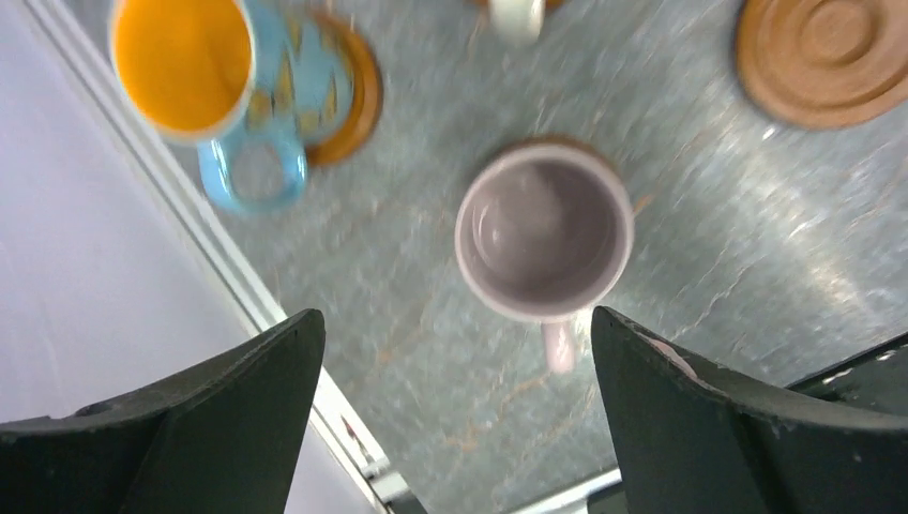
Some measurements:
- How big is the sideways gap from the hand to the ringed brown coaster @ (x=821, y=47), and which way? (in mm)
- The side offset from the fingertips to the ringed brown coaster @ (x=821, y=47) works out to 217 mm to the right.
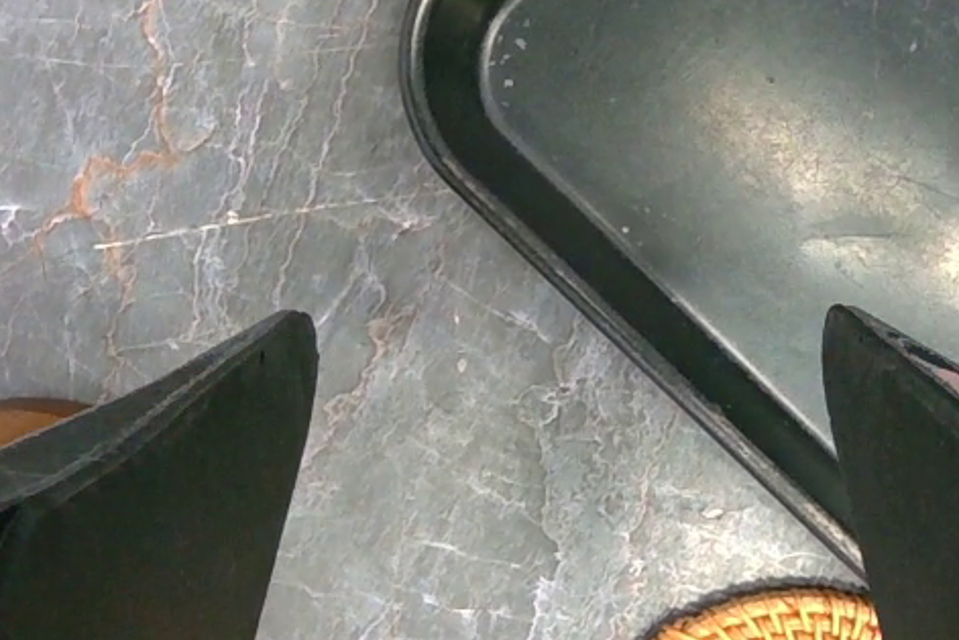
- How big is the sideways gap from the hand to the black tray @ (x=919, y=29), and which way? (in mm)
- The side offset from the fingertips to the black tray @ (x=919, y=29) works out to 87 mm to the right.
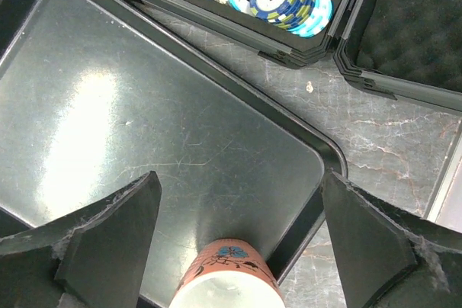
- How big is the sideways gap from the hand to the black tray @ (x=82, y=102), and which way? (in mm)
- The side offset from the fingertips to the black tray @ (x=82, y=102) works out to 149 mm to the left.
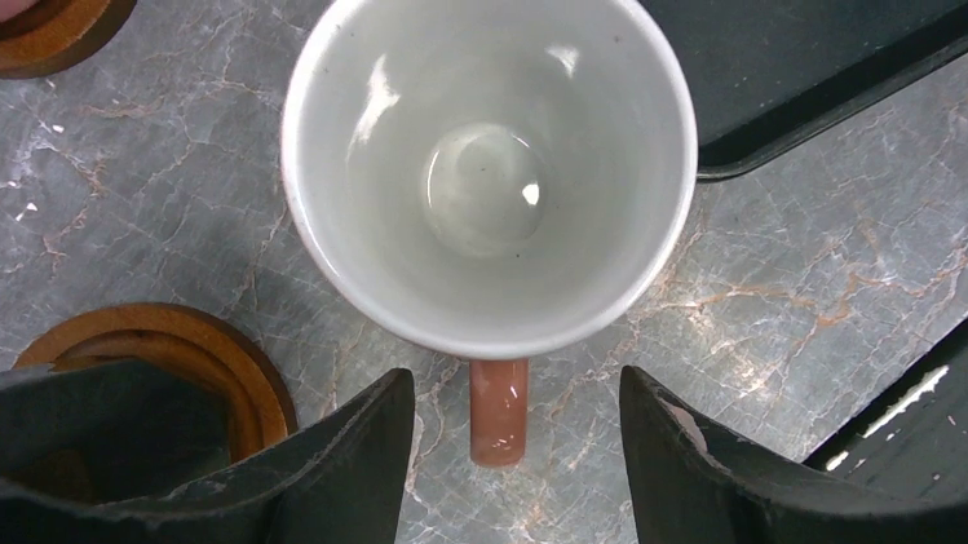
- How big is the sideways gap from the hand to the orange handle @ (x=499, y=377), and which way? (in mm)
- The side offset from the fingertips to the orange handle @ (x=499, y=377) works out to 4 mm to the left.
